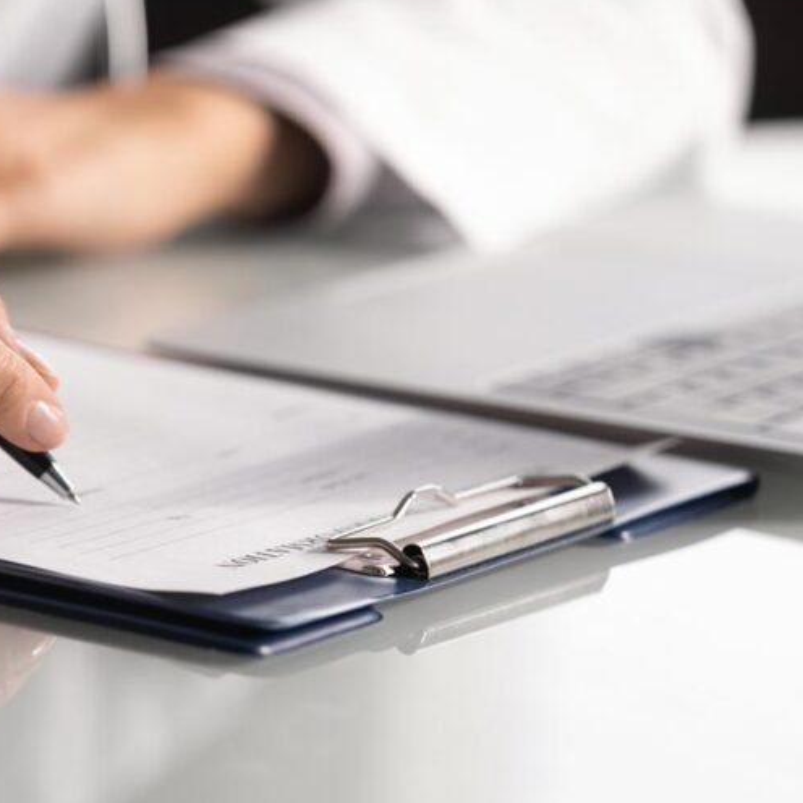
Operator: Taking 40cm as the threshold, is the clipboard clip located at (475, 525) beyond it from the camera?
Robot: Yes
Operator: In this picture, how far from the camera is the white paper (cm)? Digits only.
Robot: 69.0
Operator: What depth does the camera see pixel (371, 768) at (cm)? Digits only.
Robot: 55.5
